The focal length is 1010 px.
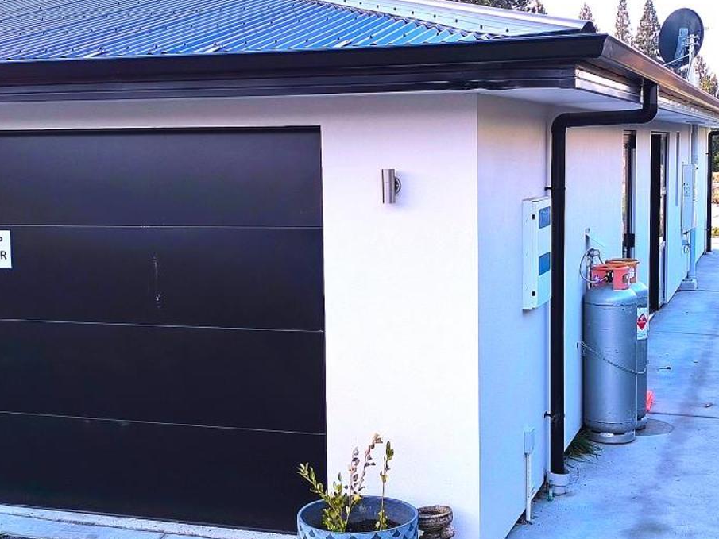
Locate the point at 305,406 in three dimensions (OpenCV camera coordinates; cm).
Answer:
(-30, 76, 571)

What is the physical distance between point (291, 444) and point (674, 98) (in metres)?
5.43

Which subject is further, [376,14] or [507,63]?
[376,14]

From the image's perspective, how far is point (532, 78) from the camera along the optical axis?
456 cm

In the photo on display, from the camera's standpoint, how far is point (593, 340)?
750 cm

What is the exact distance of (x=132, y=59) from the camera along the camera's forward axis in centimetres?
515

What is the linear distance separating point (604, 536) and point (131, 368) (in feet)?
9.67

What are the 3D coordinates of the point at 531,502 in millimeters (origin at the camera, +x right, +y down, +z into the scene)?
(1048, 1413, 6147)

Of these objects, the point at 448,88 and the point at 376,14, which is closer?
the point at 448,88

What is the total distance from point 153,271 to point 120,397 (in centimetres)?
81

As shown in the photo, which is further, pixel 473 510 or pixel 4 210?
pixel 4 210

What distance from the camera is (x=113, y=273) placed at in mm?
6113

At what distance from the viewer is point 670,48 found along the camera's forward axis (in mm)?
13669

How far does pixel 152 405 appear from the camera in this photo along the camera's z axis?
608 cm

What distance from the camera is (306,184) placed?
218 inches

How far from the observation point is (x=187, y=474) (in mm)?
6051

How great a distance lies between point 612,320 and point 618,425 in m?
0.83

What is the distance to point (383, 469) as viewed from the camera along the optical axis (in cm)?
531

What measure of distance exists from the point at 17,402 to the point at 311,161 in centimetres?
250

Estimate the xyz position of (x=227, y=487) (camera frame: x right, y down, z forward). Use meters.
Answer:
(-0.76, 1.26, 5.96)

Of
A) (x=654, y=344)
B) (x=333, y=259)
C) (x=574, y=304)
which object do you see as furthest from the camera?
(x=654, y=344)

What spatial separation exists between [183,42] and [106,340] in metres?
1.89

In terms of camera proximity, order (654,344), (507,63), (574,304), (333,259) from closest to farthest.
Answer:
(507,63) → (333,259) → (574,304) → (654,344)
